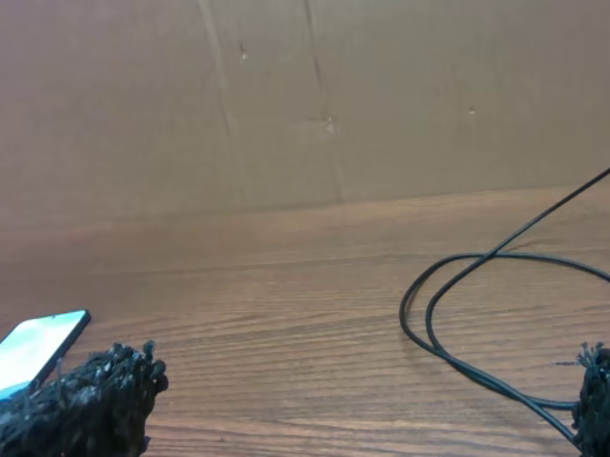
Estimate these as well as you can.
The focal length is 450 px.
(1) Which way to the phone seen at (18, 365) from the tool tip, left or right?
a: left
b: right
Solution: a
(2) Distance the end effector must still advance to come level with the phone seen at (18, 365)?
a: 9 centimeters
b: 23 centimeters
c: 14 centimeters
Solution: b
